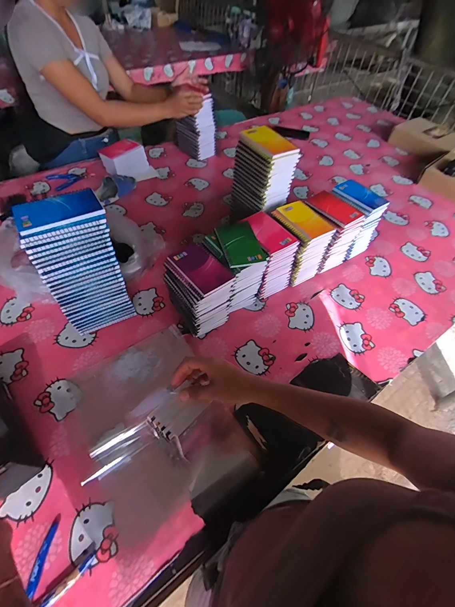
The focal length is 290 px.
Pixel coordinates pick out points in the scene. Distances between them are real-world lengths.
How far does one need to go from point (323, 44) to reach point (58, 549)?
2.48 metres

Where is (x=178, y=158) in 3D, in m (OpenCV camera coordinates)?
(-0.201, -0.591, 1.197)

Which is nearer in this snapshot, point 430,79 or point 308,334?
point 308,334

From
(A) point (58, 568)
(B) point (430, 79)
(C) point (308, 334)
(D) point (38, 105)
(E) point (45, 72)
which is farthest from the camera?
(B) point (430, 79)

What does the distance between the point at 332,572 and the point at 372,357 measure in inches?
21.40

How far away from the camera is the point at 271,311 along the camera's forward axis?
2.456 feet

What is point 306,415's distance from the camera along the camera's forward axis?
1.451ft

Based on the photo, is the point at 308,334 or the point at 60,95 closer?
the point at 308,334

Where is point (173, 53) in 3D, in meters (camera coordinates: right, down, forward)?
(-0.402, -1.855, 2.186)

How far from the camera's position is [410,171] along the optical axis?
135.0 cm

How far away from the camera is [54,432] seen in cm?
55.1

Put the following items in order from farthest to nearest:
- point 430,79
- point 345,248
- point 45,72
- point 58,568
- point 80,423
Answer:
point 430,79 → point 45,72 → point 345,248 → point 80,423 → point 58,568

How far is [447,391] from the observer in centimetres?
169.8

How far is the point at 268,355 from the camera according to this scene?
67.2 cm

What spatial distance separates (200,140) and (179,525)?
1193mm

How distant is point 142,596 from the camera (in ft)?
1.40

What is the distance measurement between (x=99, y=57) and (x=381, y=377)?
4.764 ft

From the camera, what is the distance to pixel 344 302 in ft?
2.59

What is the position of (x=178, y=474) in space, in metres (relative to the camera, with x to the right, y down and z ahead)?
(-0.088, 0.302, 0.522)

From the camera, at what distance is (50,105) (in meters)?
1.04

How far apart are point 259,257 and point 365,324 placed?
1.127 feet

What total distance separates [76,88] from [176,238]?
1.991ft

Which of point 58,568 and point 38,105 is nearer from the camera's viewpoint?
point 58,568
